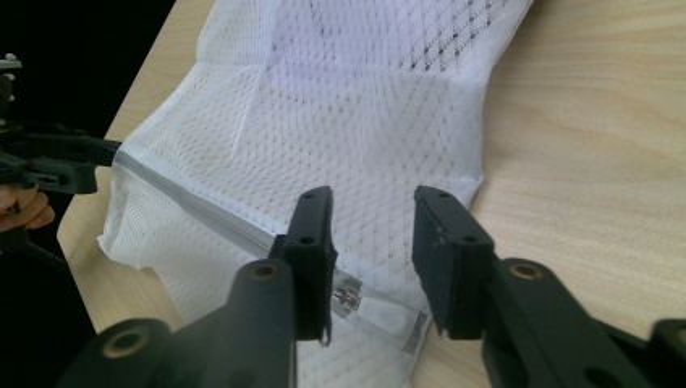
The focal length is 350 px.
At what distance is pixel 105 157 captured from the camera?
315 mm

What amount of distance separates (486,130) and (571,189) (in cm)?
4.2

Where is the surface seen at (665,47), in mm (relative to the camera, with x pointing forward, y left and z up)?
(119, -110, 50)

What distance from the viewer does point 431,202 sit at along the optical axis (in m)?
0.087

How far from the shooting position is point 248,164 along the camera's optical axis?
0.788 feet

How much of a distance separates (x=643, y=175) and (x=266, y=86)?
216mm

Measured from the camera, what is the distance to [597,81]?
0.422 feet

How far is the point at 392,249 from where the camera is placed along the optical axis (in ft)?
0.510

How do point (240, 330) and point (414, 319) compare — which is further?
point (414, 319)

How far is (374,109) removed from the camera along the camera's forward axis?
178 mm

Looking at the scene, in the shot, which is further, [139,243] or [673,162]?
[139,243]

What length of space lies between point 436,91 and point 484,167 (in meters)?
0.040

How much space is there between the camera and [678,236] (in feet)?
0.341

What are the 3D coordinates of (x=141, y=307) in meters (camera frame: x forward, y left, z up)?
(0.278, 0.160, -0.091)

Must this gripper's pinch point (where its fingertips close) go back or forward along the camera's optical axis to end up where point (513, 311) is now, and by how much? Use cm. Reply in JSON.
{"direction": "back", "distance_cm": 5.7}

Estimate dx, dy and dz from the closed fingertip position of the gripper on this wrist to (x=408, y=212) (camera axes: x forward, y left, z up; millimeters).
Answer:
(49, -21, -2)

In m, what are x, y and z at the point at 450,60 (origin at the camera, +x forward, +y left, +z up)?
(0.151, -0.046, 0.057)

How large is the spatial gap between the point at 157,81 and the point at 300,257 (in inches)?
17.64

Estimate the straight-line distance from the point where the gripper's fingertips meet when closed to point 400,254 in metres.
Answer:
0.048

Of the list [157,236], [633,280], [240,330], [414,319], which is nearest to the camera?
[240,330]

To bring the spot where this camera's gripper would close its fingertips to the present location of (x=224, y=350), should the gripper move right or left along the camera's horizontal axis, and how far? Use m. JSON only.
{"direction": "left", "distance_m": 0.026}

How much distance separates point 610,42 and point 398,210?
10.3 cm

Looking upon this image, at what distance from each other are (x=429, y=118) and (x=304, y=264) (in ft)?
0.345

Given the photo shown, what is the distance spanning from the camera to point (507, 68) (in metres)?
0.152

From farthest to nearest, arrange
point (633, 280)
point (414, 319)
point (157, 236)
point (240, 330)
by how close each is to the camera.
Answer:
point (157, 236), point (414, 319), point (633, 280), point (240, 330)

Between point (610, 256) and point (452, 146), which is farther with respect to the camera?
point (452, 146)

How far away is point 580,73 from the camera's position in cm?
13.3
